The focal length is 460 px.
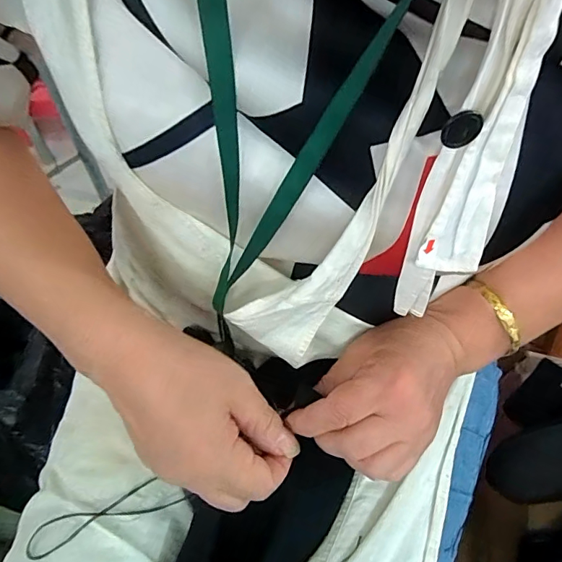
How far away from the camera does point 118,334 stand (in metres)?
0.25

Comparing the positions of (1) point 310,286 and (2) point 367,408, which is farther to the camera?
(2) point 367,408

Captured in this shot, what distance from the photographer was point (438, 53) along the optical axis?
0.16 meters

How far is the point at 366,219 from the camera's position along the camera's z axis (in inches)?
7.89

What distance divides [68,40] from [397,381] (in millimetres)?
215

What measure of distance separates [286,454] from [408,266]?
146 mm

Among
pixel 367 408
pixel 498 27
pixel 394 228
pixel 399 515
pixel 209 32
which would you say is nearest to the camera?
pixel 498 27

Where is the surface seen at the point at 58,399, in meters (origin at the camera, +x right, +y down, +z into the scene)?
(-0.260, 0.146, 0.568)

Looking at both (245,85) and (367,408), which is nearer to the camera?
(245,85)

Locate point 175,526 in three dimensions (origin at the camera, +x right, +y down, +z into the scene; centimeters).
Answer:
(-7.3, 17.4, 31.4)

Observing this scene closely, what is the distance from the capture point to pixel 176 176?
9.01 inches

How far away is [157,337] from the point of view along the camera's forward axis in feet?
0.83

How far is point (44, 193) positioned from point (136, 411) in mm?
139

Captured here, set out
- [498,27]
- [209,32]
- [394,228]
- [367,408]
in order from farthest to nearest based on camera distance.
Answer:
[367,408] → [394,228] → [209,32] → [498,27]

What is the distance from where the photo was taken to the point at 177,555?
308mm

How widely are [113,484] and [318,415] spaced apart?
5.86 inches

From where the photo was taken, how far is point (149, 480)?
1.025ft

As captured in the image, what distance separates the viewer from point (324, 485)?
11.40 inches

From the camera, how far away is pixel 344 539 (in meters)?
0.28

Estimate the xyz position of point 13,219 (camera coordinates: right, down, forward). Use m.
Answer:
(-0.140, -0.029, 0.271)

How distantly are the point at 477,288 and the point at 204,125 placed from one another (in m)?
0.20

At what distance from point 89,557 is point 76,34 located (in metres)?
0.28

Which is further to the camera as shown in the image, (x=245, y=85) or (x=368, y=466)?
(x=368, y=466)
